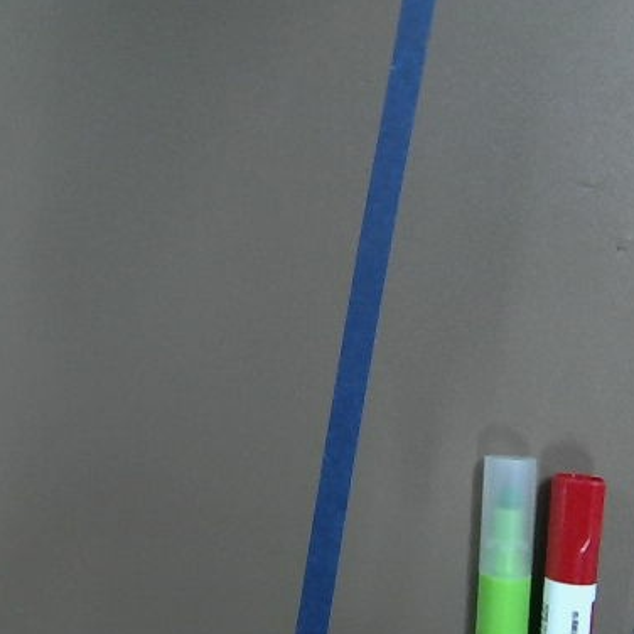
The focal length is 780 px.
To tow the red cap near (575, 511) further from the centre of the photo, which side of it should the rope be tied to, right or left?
right
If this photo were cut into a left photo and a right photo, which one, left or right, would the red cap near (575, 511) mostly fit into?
right
